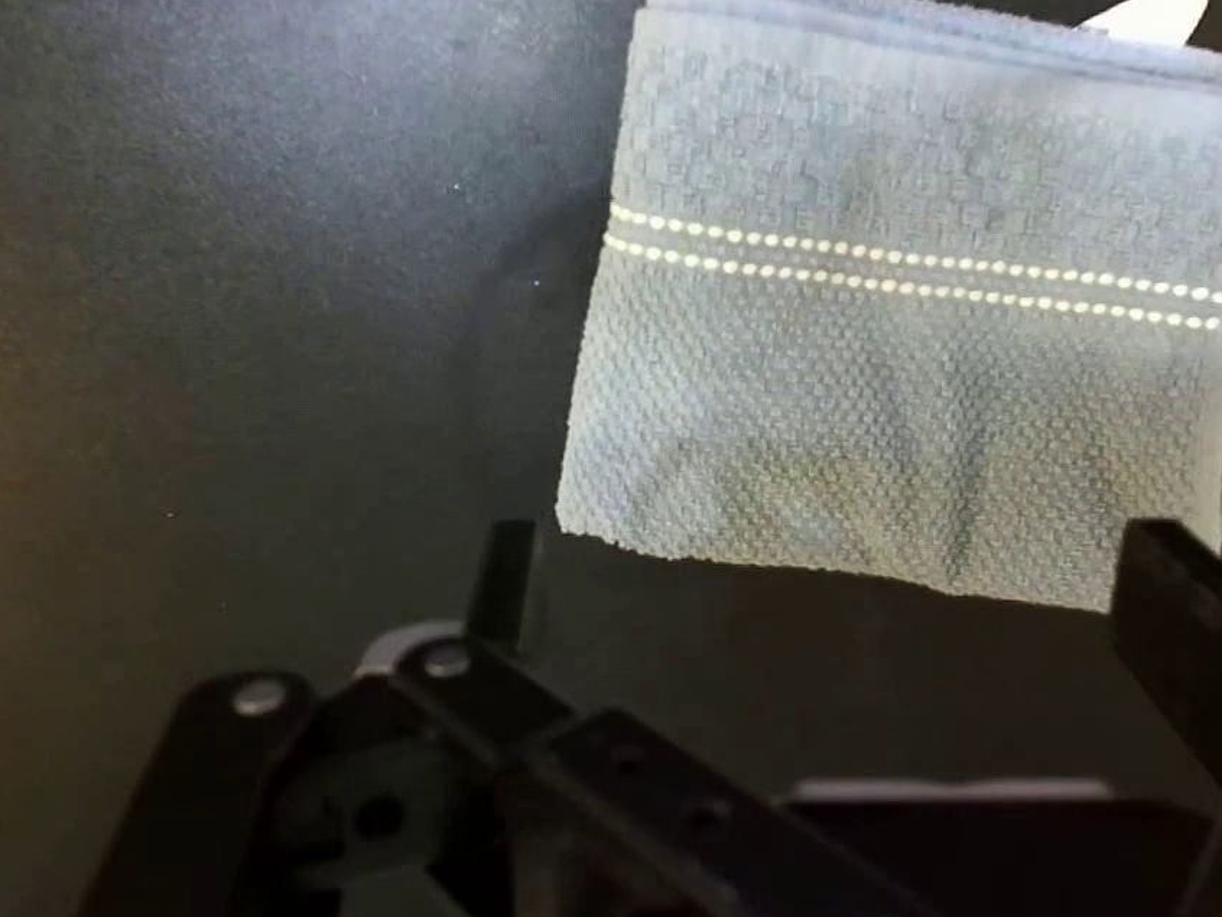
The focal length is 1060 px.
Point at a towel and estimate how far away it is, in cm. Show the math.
Pixel: (982, 220)
Endpoints: (907, 579), (1026, 21)
Size in the image = √((1026 - 907)² + (579 - 21)²) = 571 px
Physical size ≈ 17.6 cm
Distance from the camera = focal length · physical size / size in the image = 1060 · 17.6 / 571 = 32.7 cm
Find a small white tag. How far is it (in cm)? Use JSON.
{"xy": [1156, 18], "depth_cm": 30.8}
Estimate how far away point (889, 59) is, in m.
0.310
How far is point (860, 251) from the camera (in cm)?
32.8
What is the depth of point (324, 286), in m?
0.330
